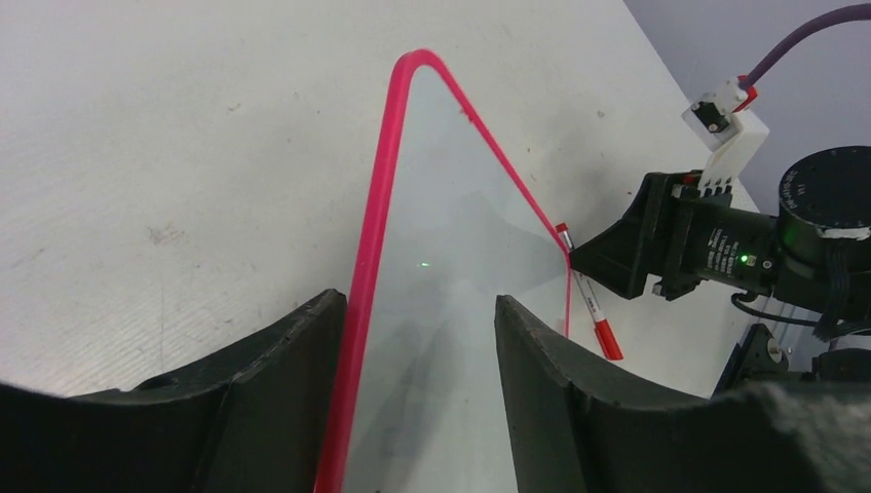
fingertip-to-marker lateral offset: right: 0.171 meters
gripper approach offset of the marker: 0.119 meters
